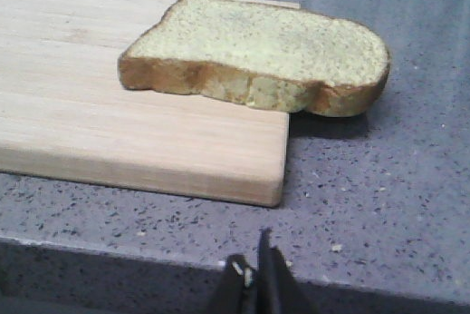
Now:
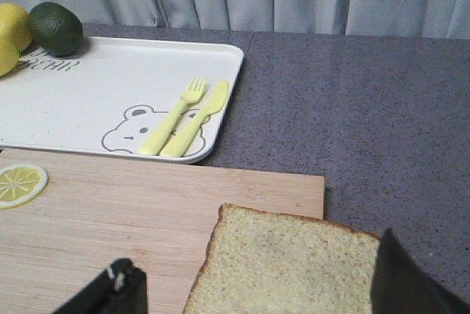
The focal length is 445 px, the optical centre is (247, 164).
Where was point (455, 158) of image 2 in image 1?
[437, 15]
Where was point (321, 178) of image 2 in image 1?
[296, 3]
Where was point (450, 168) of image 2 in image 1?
[432, 20]
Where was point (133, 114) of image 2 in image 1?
out of view
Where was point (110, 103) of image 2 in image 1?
out of view
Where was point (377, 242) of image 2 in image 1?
[360, 27]
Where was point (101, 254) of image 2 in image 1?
[32, 29]
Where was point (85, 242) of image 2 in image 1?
[13, 20]
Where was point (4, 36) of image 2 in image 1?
out of view
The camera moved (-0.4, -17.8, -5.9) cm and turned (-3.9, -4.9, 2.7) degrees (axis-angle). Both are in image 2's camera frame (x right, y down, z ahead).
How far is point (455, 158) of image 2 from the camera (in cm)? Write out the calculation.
Match in image 1: (437, 15)
Lens distortion: small
Corrected for the turn = (437, 15) rotated by (3.9, 4.9, -2.7) degrees = (481, -37)
Shift in y = -37 - 158 = -195 px
Pixels from centre = -37 - 164 = -201 px
Depth = (focal length * move down - pixels from centre * move ahead) / shift = (445 * (-17.8) - (-201) * (-5.9)) / (-195) = (-7921 - 1185.9) / (-195) = -9106.9 / (-195) = 46.7 cm
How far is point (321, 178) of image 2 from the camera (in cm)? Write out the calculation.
Match in image 1: (296, 3)
Lens distortion: small
Corrected for the turn = (296, 3) rotated by (3.9, 4.9, -2.7) degrees = (328, -38)
Shift in y = -38 - 178 = -216 px
Pixels from centre = -38 - 164 = -202 px
Depth = (focal length * move down - pixels from centre * move ahead) / shift = (445 * (-17.8) - (-202) * (-5.9)) / (-216) = (-7921 - 1191.8) / (-216) = -9112.8 / (-216) = 42.2 cm
